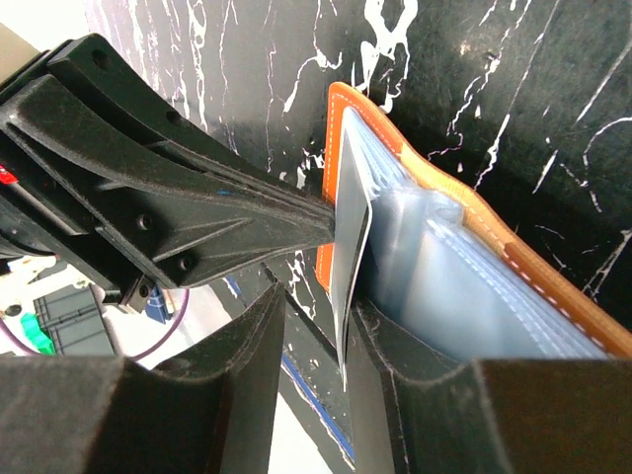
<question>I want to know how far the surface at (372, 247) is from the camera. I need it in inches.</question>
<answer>4.7 inches</answer>
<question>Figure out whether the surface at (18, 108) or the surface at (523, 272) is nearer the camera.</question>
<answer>The surface at (523, 272)</answer>
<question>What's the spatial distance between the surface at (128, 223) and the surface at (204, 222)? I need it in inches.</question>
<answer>1.2 inches</answer>
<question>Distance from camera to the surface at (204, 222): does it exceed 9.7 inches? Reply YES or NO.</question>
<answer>NO</answer>
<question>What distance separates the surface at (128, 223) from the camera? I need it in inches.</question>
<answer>6.2 inches</answer>
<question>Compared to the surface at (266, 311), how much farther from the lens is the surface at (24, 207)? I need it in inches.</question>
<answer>1.1 inches</answer>
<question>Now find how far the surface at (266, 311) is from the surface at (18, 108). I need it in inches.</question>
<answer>3.8 inches</answer>
